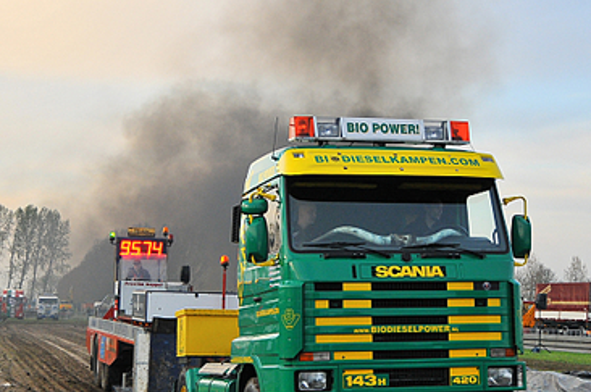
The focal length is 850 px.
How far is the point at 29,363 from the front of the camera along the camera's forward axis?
27324mm

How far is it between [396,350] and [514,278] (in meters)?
1.41

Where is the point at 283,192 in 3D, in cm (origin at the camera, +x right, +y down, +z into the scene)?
(-12, -3, 838)

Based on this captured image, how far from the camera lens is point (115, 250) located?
23.0m

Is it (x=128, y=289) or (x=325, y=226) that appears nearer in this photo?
(x=325, y=226)

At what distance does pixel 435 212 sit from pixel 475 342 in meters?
1.36

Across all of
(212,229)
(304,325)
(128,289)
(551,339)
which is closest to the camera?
(304,325)

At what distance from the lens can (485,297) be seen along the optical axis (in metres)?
7.92

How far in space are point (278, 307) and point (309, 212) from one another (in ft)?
3.24

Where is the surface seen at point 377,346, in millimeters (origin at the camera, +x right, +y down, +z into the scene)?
(748, 1377, 7710)

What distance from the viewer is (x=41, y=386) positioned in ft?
65.7

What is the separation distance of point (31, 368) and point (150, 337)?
1298 centimetres

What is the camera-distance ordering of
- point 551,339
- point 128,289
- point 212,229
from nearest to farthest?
1. point 128,289
2. point 551,339
3. point 212,229

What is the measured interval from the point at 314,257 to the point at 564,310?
53030 mm

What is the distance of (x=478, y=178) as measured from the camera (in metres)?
8.48

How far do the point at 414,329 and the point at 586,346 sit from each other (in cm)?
2638

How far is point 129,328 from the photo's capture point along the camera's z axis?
51.4ft

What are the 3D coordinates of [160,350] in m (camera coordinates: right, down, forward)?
(-2.24, 2.58, 14.04)

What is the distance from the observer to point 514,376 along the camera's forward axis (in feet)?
26.3

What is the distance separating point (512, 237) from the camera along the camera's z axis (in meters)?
8.29

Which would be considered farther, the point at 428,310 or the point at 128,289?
the point at 128,289

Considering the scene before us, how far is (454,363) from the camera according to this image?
25.7 ft

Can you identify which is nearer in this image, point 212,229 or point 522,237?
point 522,237
